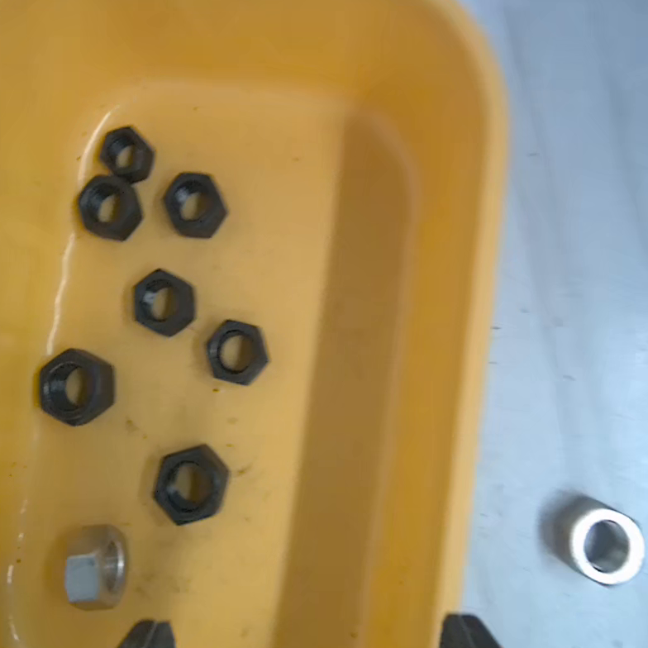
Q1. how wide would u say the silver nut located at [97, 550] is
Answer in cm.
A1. 2.0 centimetres

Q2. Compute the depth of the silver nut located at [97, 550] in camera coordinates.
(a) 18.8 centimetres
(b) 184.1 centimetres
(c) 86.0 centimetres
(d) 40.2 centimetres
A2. a

